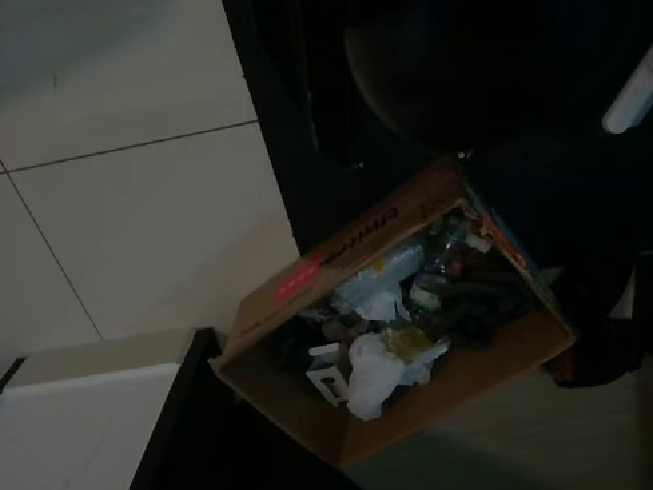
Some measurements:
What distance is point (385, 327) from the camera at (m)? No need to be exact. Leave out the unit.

0.68

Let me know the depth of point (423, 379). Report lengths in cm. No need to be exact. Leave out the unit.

73

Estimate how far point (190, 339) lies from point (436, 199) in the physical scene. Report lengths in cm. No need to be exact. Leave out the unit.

45

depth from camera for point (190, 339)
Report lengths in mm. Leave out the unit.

813

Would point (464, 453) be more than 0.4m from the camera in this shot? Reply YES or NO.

YES

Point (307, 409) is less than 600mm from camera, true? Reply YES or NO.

NO

